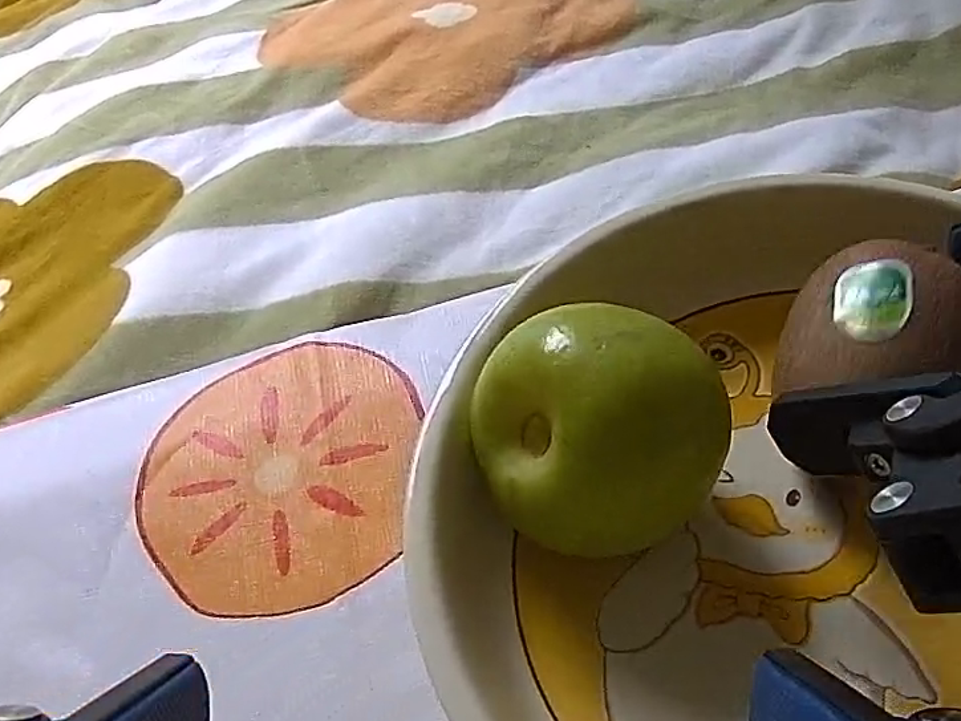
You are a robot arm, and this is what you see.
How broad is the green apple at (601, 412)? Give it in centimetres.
Roughly 5.4 centimetres.
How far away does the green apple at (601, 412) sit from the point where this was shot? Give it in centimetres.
Somewhere near 19.2 centimetres.
